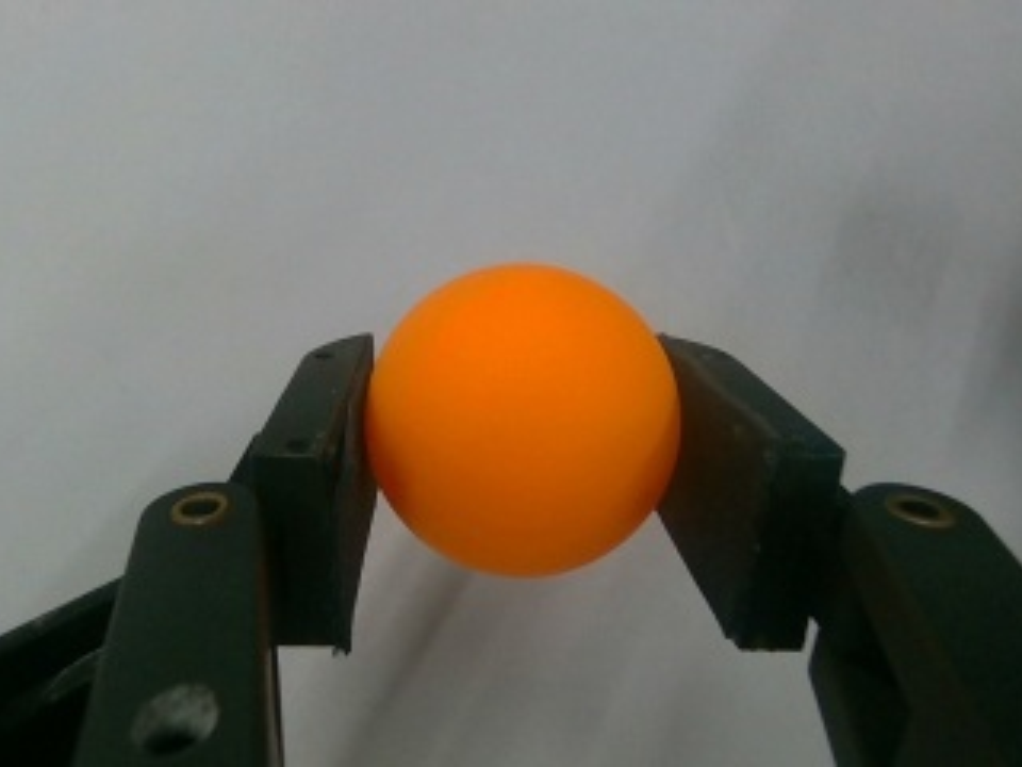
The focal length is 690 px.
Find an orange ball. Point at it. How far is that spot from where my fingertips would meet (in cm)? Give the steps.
Where the fingertips would meet: pixel (503, 423), depth ≈ 11.2 cm
Orange ball: pixel (522, 407), depth ≈ 8.1 cm
Forward = object depth − fingertip depth = 8.1 − 11.2 = -3.1 cm
Right of the fingertips ≈ -0.1 cm
Down from the fingertips ≈ -0.4 cm
Total distance = √(forward² + right² + down²) = √((-3.1)² + (-0.1)² + (-0.4)²) = 3.1 cm
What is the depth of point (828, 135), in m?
0.208
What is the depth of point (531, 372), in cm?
8.2
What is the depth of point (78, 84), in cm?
20.7
